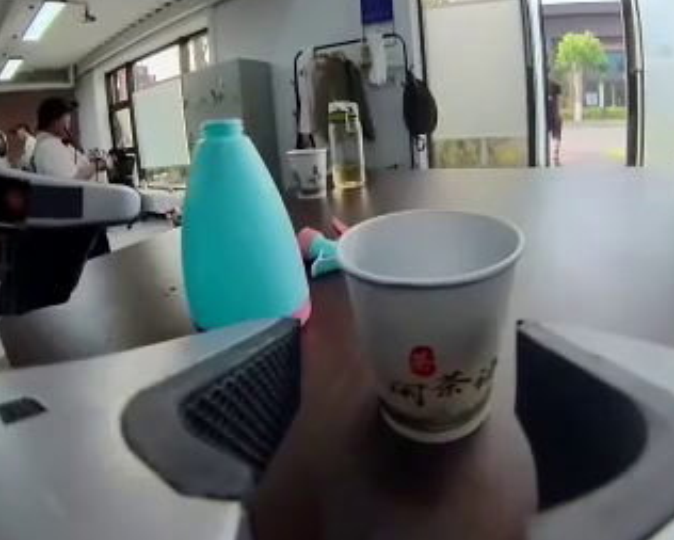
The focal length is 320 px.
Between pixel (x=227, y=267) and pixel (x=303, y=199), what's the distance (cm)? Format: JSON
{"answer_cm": 41.9}

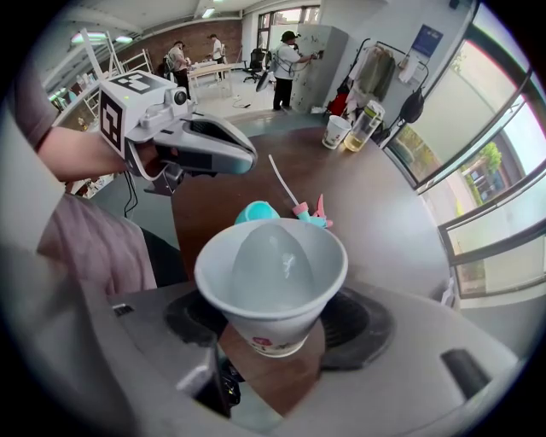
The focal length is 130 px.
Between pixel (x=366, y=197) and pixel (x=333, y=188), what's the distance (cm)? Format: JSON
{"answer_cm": 11.3}

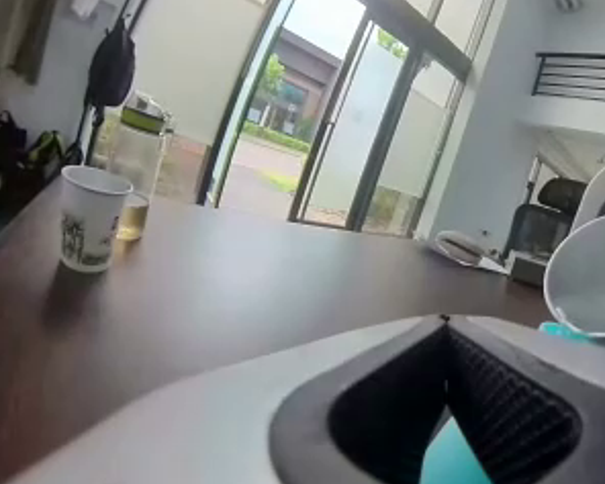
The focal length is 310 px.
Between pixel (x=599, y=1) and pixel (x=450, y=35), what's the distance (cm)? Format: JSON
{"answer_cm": 281.6}

